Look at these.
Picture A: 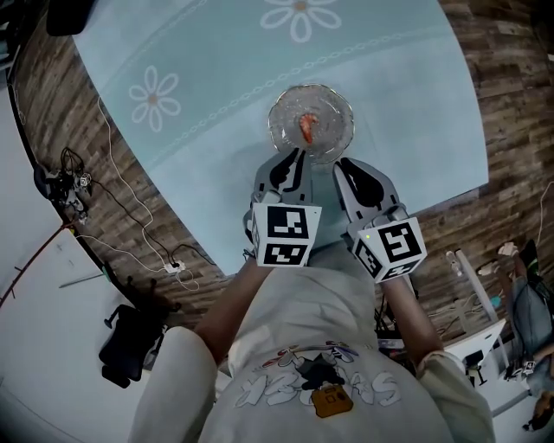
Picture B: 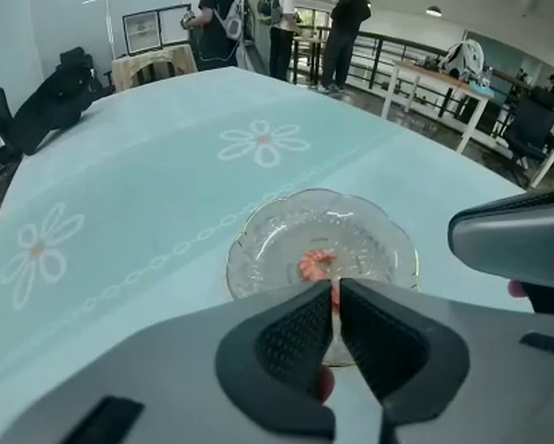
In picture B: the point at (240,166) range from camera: 284 mm
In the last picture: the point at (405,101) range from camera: 2175 mm
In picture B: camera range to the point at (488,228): 58 mm
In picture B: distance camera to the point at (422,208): 216 mm
